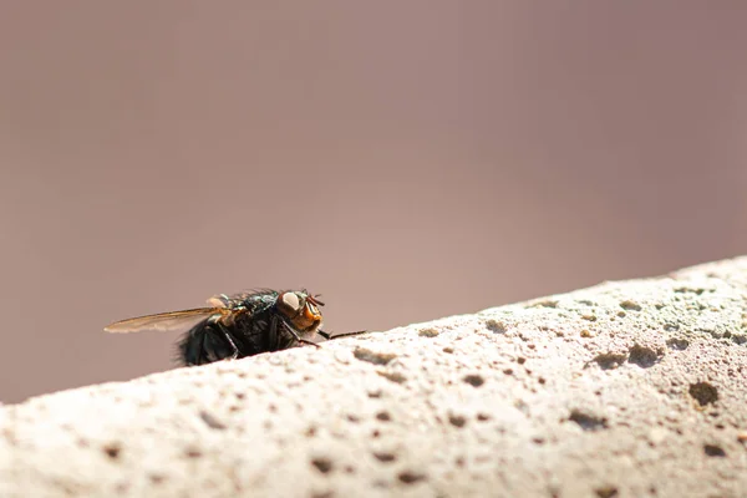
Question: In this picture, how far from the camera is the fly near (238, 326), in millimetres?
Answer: about 76 millimetres

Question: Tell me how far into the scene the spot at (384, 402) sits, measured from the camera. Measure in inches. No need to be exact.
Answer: about 2 inches

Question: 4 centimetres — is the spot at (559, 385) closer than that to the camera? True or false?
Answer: false

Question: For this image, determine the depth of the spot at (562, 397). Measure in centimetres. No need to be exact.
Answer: about 6 centimetres

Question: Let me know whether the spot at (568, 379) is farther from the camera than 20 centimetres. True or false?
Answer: false

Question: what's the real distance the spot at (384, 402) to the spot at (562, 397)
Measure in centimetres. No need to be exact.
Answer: about 1 centimetre

